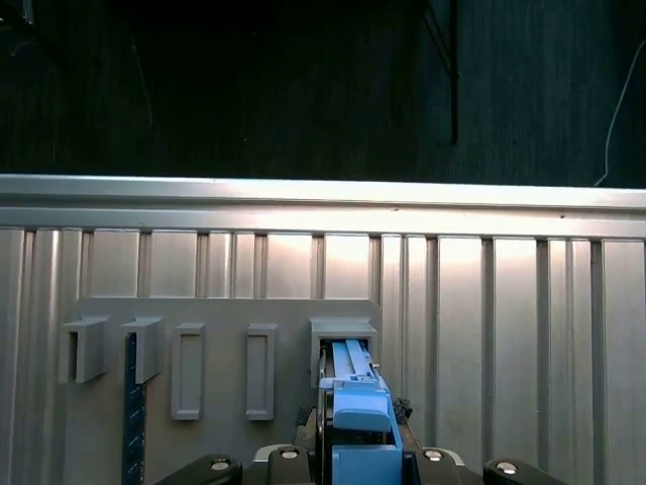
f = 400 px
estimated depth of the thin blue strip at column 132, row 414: 237 mm.
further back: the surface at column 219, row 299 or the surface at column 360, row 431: The surface at column 219, row 299.
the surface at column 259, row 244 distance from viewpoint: 278 mm.
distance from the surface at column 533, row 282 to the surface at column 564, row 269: 25 mm.
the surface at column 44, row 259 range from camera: 269 mm.
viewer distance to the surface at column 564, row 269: 283 mm.
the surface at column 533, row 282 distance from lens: 282 mm.
